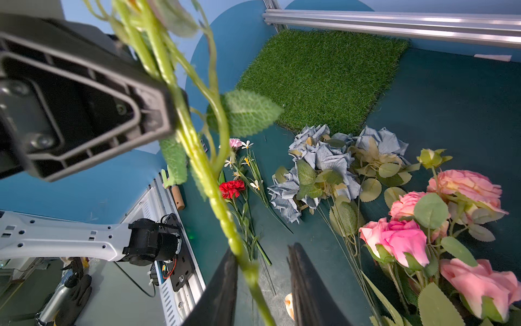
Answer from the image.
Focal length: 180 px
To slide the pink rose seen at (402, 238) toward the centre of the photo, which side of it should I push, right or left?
right
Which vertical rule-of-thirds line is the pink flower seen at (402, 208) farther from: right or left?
left
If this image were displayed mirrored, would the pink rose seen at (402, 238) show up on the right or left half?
left
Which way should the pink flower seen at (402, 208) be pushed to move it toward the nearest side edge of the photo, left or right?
right
